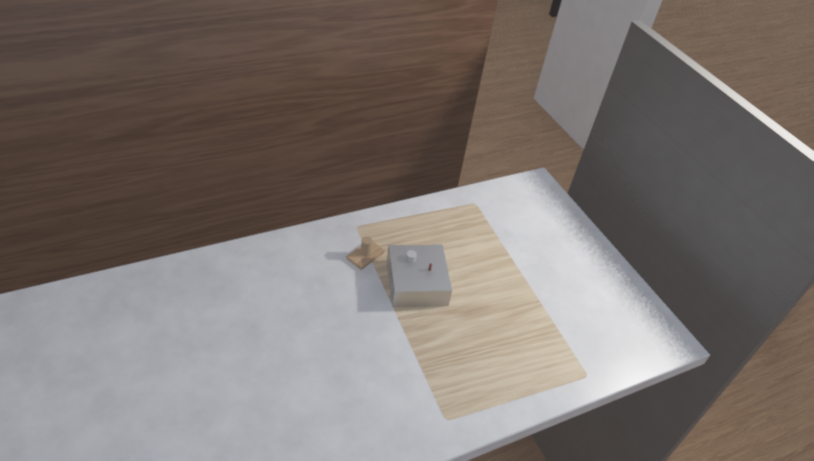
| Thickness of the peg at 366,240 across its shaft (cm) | 1.9 |
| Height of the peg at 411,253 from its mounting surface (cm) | 1.2 |
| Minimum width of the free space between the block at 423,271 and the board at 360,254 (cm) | 1.5 |
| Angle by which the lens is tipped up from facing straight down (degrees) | 45 |
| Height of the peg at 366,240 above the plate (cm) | 3.3 |
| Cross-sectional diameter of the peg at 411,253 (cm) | 1.7 |
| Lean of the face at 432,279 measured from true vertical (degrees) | 90 |
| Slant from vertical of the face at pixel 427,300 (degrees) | 0 |
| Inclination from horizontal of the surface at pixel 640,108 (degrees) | 90 |
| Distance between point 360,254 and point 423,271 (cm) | 12.6 |
